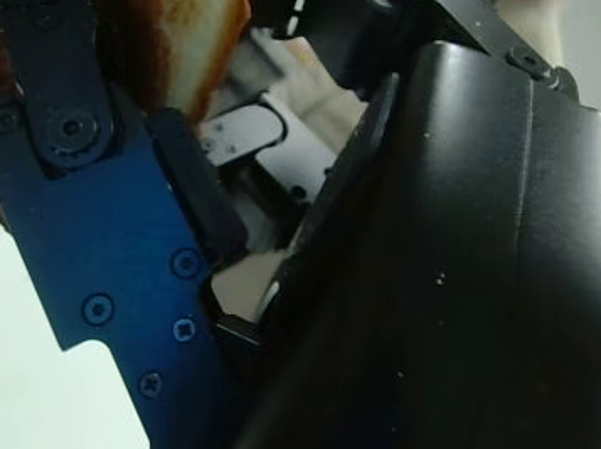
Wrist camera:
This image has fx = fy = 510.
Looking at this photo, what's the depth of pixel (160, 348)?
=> 6.9 cm.
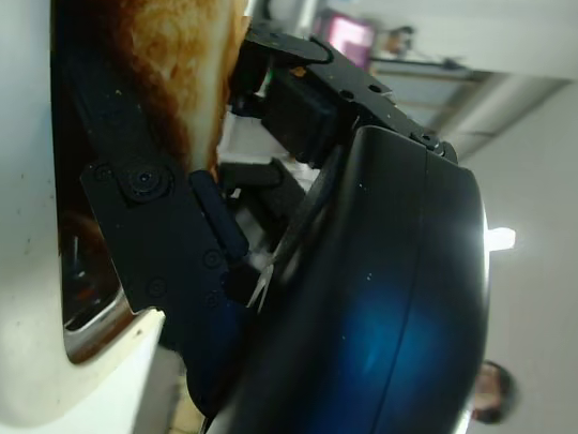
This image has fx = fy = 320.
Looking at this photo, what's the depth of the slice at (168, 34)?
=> 9.1 cm.
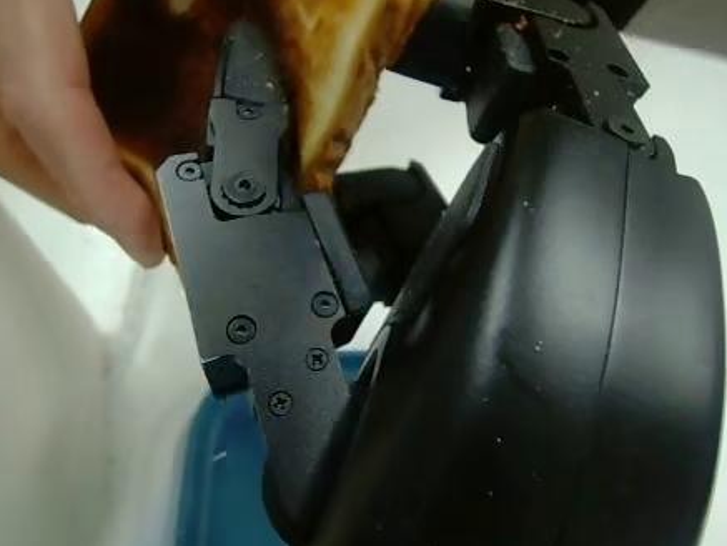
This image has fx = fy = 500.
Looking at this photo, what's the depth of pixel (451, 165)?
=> 29.2 cm.
